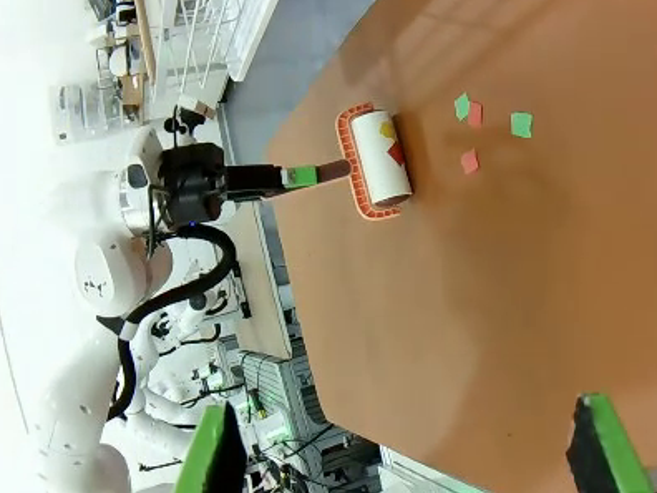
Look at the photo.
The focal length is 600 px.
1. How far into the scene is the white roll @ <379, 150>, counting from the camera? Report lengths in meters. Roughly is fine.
About 0.66 meters
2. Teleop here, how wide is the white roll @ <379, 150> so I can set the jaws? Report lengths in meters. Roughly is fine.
About 0.05 meters
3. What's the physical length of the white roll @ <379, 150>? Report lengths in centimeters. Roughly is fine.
About 11 centimeters
